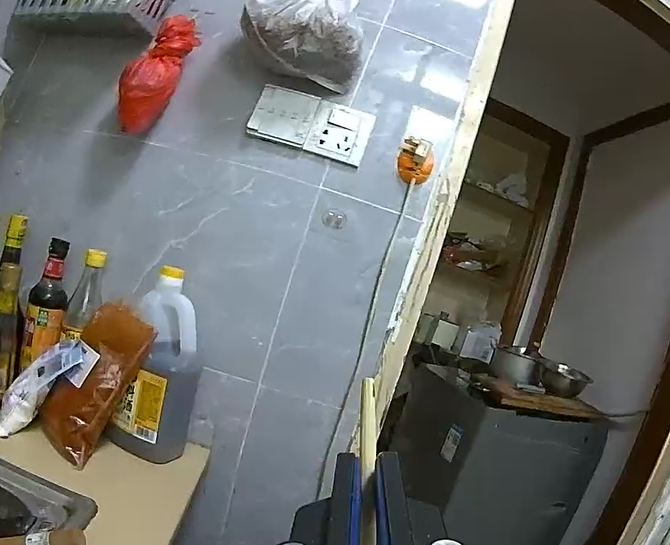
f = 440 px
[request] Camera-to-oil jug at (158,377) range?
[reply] 51.6 centimetres
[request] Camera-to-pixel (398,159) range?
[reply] 64.0 centimetres
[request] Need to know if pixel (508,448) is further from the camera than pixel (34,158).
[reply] yes
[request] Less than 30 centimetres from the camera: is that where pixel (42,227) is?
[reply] no
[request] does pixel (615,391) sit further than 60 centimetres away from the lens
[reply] yes
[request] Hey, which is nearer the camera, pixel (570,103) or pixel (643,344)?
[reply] pixel (643,344)
